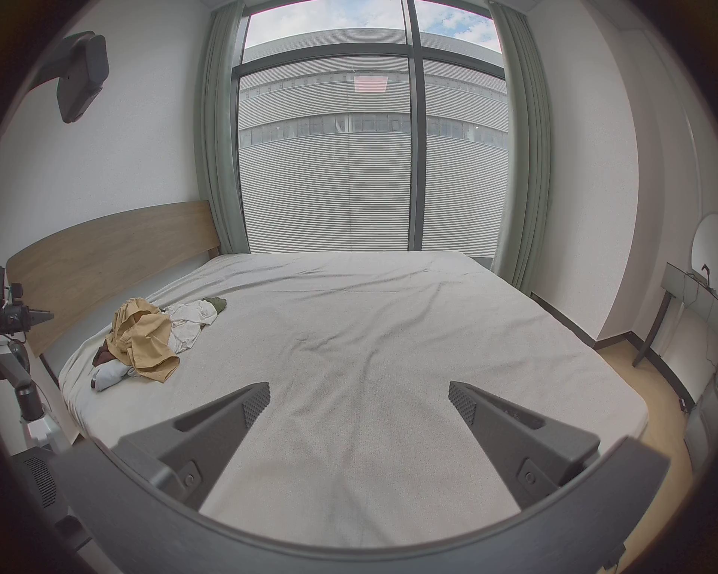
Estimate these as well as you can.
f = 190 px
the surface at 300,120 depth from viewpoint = 1.141 m
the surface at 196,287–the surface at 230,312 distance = 0.424 m
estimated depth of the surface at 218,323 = 0.574 m
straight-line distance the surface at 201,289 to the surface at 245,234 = 0.740 m
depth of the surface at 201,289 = 0.807 m
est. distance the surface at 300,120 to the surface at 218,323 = 1.493 m
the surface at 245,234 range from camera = 1.396 m
